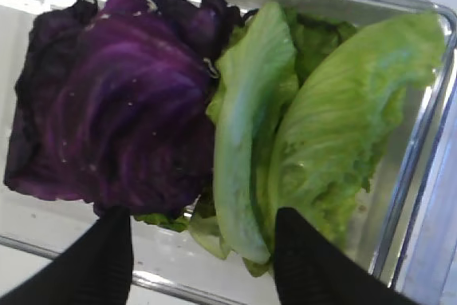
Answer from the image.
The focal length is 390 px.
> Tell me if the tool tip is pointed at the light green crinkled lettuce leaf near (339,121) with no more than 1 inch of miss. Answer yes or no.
No
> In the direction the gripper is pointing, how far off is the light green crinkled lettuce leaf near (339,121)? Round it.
4 centimetres
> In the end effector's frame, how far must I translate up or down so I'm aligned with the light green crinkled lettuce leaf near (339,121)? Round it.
2 centimetres up
